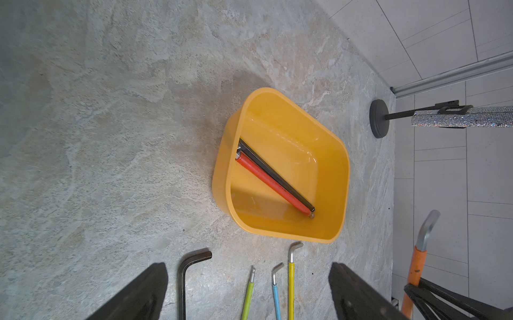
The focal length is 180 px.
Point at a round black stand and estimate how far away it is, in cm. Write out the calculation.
Position in the image: (378, 110)
Endpoints: (377, 99), (380, 137)
Apparent span = √((380 − 377)² + (137 − 99)²) = 38 px
Physical span ≈ 10.9 cm
Distance from the camera = focal length × physical span / apparent span = 180 × 10.9 / 38 = 51.6 cm
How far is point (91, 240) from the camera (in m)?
0.164
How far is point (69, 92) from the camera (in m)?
0.158
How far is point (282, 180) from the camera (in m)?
0.288
